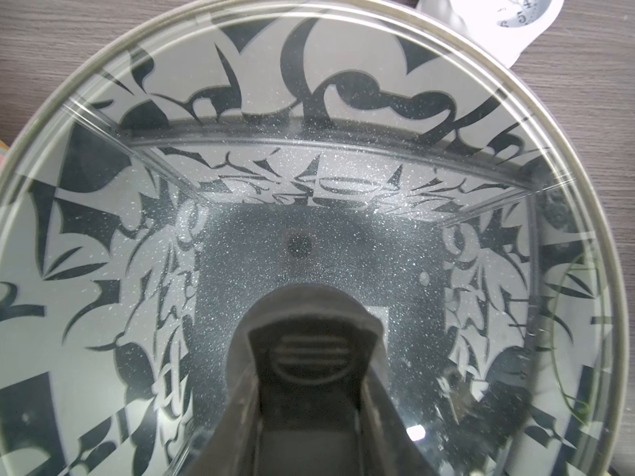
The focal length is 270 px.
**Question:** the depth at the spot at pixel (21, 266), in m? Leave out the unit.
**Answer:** 0.120

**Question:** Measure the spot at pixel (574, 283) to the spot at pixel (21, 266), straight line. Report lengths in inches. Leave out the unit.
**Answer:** 10.3

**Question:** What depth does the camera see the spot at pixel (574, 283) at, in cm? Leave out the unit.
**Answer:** 13.1

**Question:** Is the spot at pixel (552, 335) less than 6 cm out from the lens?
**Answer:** no

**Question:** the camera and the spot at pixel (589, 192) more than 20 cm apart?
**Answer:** no

